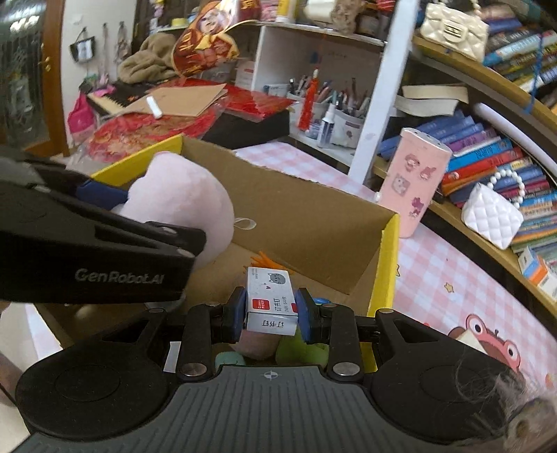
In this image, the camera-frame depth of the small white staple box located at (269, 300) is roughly 4.9 in.
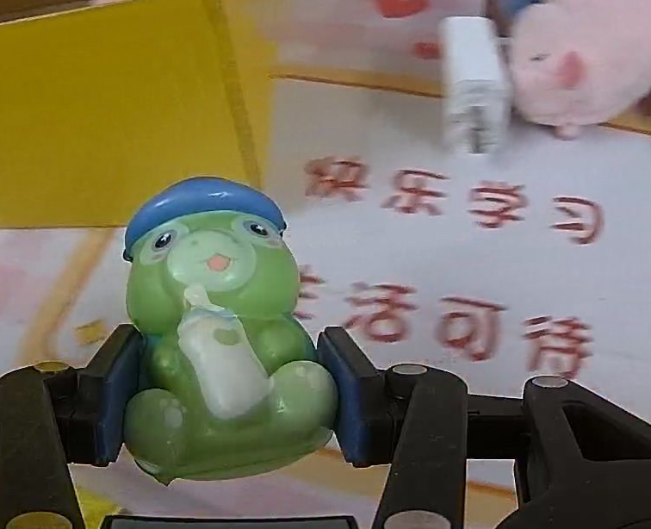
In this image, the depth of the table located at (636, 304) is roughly 9.6 in.
